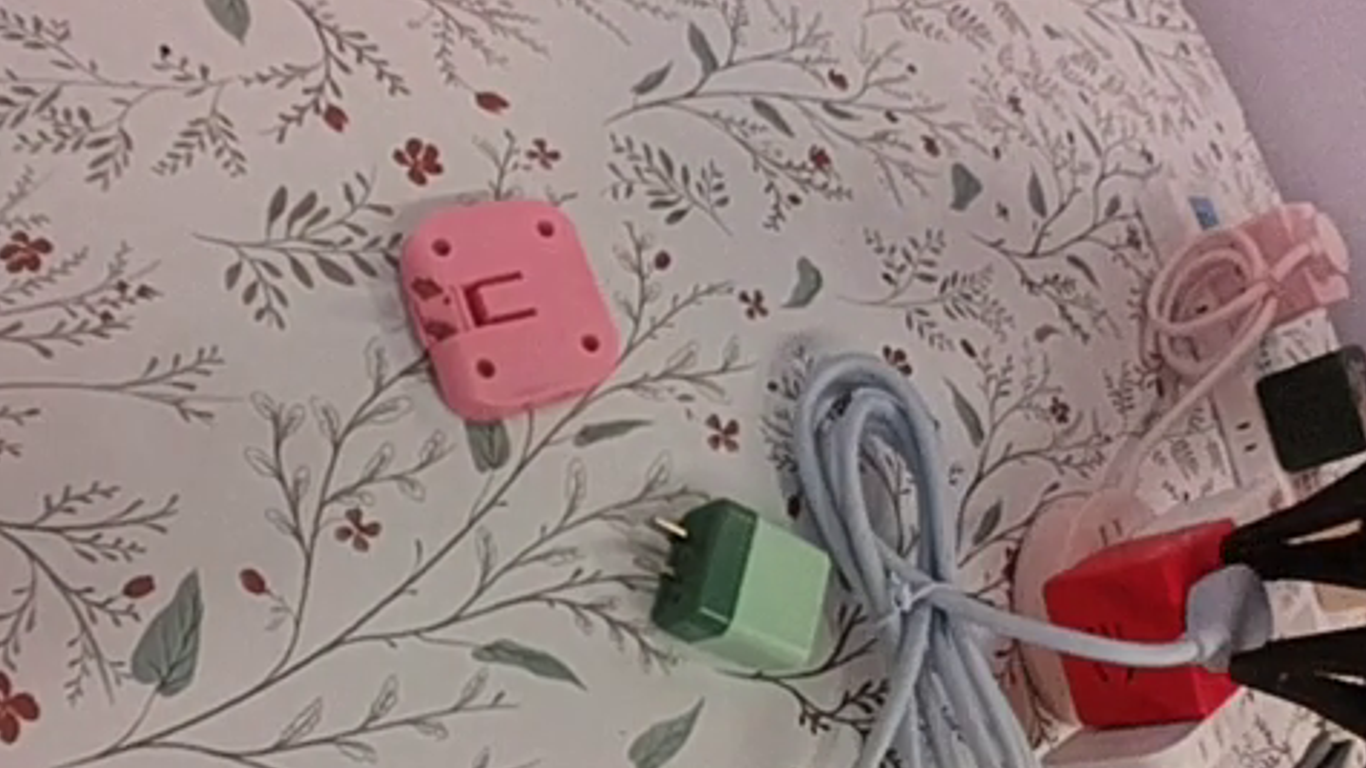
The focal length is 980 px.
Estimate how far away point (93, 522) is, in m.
0.233
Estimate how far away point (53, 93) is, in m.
0.247
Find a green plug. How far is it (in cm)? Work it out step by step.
Pixel: (743, 582)
Endpoints: (671, 553), (820, 627)
Apparent size = √((820 − 671)² + (627 − 553)²) = 166 px
Actual size ≈ 5.2 cm
Distance = focal length × actual size / apparent size = 980 × 5.2 / 166 = 30.7 cm
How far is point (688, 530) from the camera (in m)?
0.302
